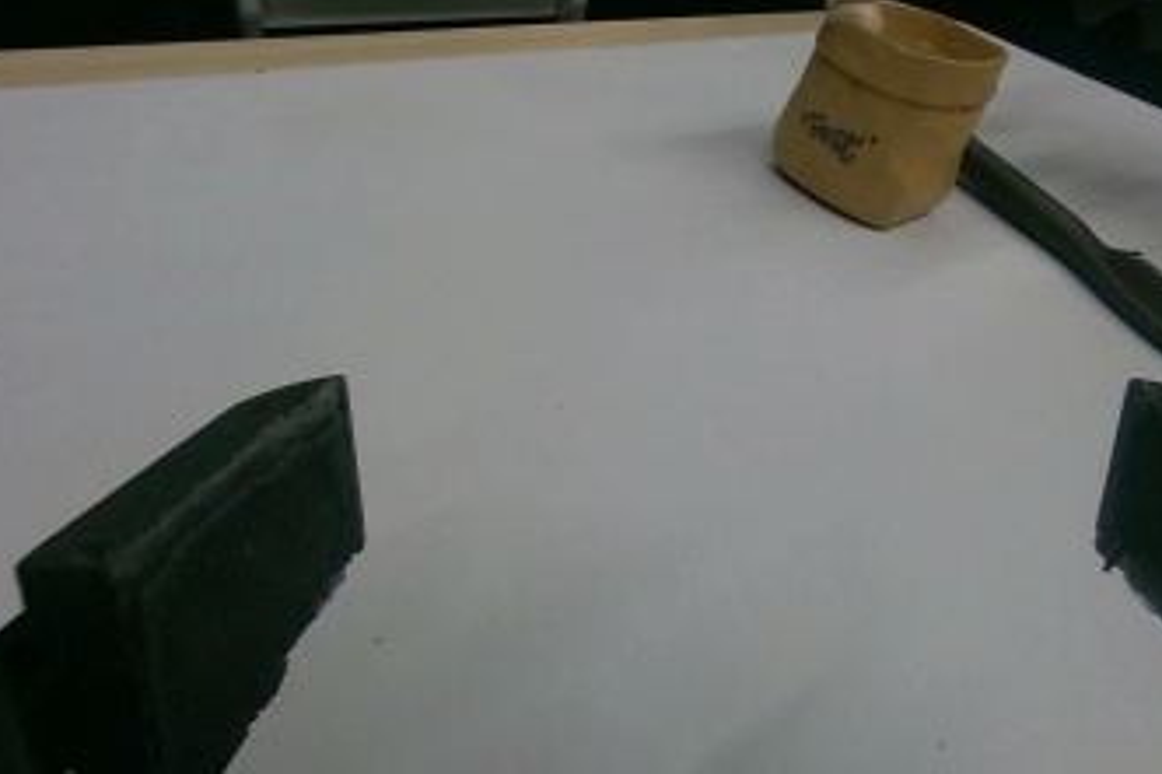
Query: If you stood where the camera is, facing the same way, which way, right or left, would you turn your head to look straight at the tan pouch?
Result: right
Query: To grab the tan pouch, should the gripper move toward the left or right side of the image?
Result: right
